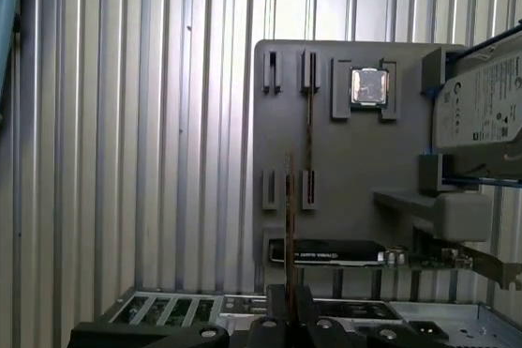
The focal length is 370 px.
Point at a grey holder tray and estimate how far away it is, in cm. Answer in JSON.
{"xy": [336, 189], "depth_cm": 35.6}
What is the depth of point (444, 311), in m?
0.364
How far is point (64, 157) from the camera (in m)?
0.354
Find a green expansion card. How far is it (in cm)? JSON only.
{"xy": [336, 253], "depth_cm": 28.8}
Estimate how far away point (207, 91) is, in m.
0.354
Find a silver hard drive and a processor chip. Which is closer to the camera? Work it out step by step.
Silver hard drive: pixel (496, 104), depth ≈ 26.5 cm
Processor chip: pixel (371, 84), depth ≈ 34.0 cm
Compare the depths: 26.5 < 34.0
Closer to the camera: silver hard drive
